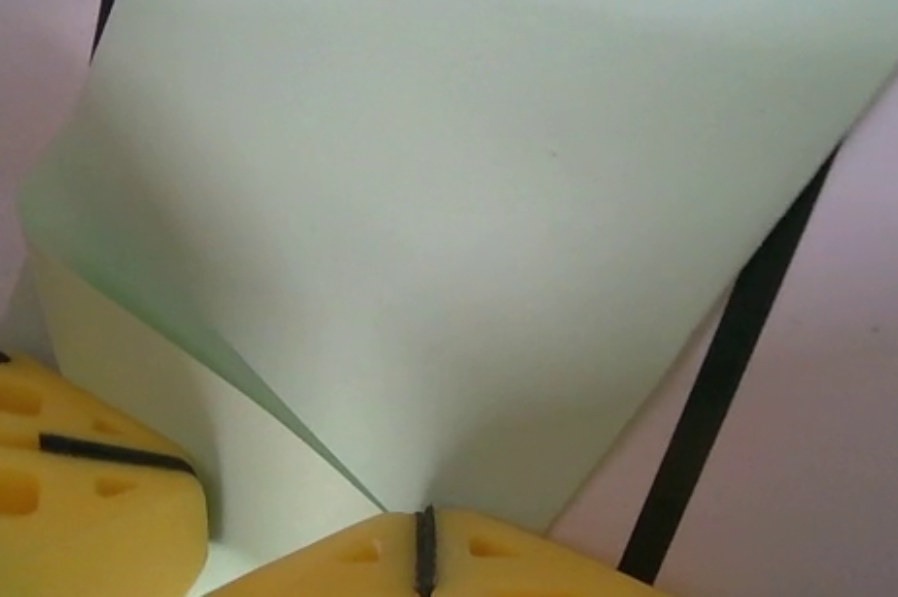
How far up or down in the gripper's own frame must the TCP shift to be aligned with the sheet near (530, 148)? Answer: Up by 0.047 metres
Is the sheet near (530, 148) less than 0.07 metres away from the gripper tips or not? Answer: Yep
